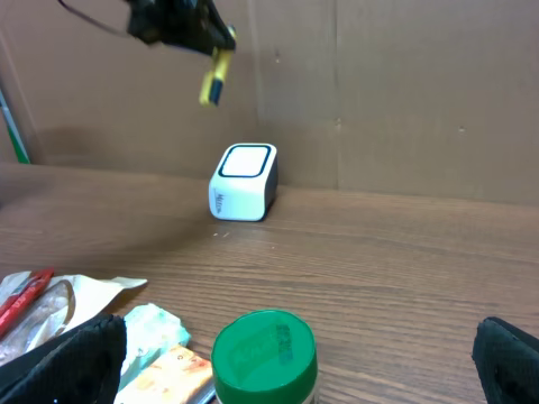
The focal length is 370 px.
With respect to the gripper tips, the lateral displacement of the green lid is 2.3 cm left.
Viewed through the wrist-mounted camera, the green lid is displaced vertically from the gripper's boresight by 10.8 cm down.
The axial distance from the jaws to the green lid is 8.8 cm.
